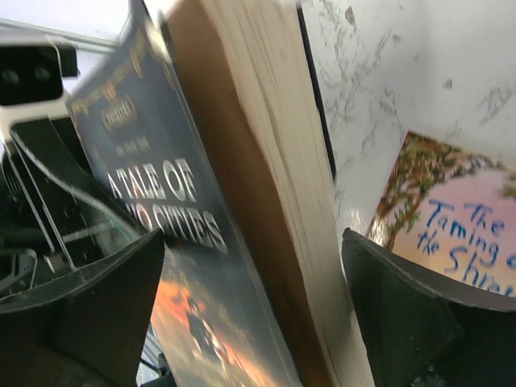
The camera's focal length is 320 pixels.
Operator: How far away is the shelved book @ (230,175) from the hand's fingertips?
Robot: 60 mm from the fingertips.
